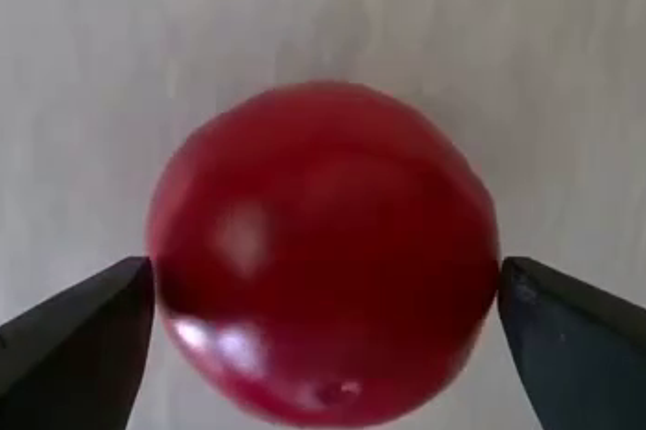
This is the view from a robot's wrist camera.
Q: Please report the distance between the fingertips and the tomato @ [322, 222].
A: 1.9 cm
